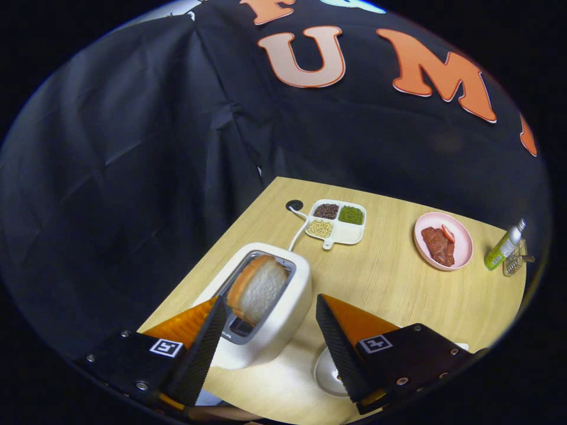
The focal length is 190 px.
Looking at point column 198, row 168 and the white toaster at column 282, row 319, the camera sits closer to the white toaster at column 282, row 319.
In camera coordinates, the wooden table at column 389, row 283 has a depth of 14.2 inches.
Along the camera's viewing axis, the white divided tray at column 336, row 221 is 20.3 inches out.
The direct distance between point column 335, row 192 and point column 150, row 149 works out to 28.9 inches.
The additional distance from the camera to point column 338, row 117, beyond point column 399, row 137, is 3.7 inches.
Looking at point column 335, row 192 and point column 189, row 228, the camera sits closer to point column 335, row 192.
